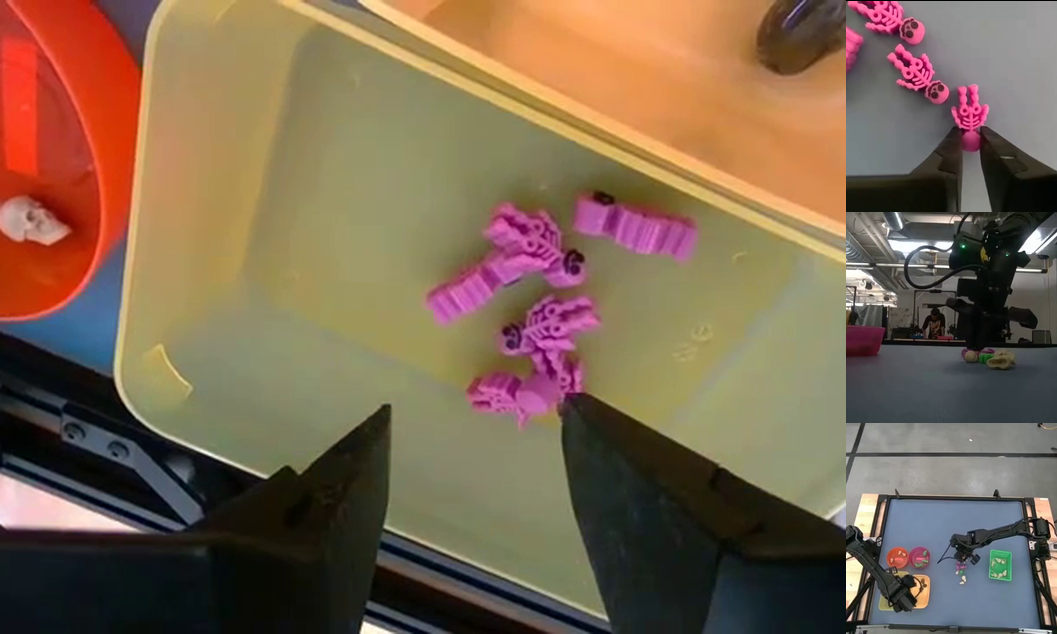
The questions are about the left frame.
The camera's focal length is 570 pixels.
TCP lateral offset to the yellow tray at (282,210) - Left: 55 millimetres.
